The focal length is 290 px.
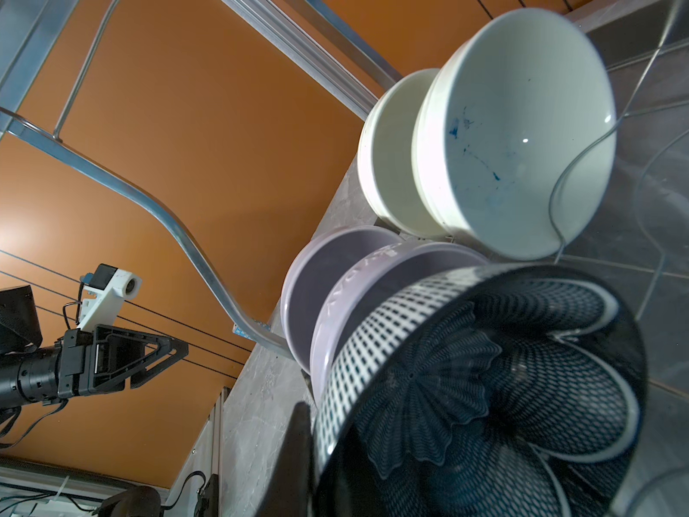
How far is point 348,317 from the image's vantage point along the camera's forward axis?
0.126 metres

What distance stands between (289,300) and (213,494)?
46.9 cm

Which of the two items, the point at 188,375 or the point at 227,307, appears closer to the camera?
the point at 227,307

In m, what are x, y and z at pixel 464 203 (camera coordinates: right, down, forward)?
(0.057, -0.025, 0.143)

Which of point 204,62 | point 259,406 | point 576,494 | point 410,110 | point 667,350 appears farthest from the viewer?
point 204,62

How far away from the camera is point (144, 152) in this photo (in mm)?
547

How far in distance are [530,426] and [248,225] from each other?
24.28 inches

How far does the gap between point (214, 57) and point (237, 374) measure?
2.182 feet

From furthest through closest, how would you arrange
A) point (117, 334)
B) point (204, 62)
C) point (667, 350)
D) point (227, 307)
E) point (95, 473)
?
point (95, 473)
point (204, 62)
point (117, 334)
point (227, 307)
point (667, 350)

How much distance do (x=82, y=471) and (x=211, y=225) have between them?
0.587 meters

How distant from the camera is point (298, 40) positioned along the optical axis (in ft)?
1.947

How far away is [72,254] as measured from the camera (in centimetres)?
53.3

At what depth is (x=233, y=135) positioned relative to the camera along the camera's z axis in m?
0.602

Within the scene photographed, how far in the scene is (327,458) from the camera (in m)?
0.063

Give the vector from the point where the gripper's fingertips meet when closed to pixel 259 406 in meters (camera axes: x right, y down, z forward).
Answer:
(-0.142, 0.186, 0.394)

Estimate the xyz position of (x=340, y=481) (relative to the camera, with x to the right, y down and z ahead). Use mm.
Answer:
(-1, 45, 64)

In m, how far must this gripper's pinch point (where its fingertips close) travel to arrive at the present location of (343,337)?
0.035

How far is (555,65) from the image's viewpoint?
0.168m

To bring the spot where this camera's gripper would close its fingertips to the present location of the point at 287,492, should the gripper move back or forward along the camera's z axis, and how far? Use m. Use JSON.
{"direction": "back", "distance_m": 0.035}

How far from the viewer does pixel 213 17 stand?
0.548 metres

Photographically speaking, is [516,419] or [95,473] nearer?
[516,419]

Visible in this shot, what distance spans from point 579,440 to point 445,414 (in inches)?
1.80

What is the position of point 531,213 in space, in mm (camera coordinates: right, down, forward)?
(110, -25, 181)

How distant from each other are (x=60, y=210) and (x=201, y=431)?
1.805 ft

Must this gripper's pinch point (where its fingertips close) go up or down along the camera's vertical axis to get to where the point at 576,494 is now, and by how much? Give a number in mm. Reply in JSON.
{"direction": "down", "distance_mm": 33}

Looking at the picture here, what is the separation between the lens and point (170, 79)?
54.1cm

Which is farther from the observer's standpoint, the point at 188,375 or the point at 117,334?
the point at 188,375
